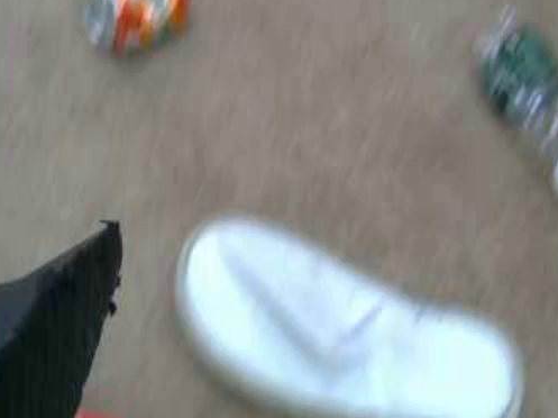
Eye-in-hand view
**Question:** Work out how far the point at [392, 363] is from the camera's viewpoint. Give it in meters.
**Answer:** 0.372m

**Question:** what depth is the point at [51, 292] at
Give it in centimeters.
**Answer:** 9.6cm

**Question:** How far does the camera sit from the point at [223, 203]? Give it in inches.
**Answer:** 17.4in

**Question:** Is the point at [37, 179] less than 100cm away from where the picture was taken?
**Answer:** yes

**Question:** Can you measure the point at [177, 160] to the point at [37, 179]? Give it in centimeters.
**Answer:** 10.9cm

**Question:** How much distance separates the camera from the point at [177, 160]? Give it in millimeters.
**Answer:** 459mm

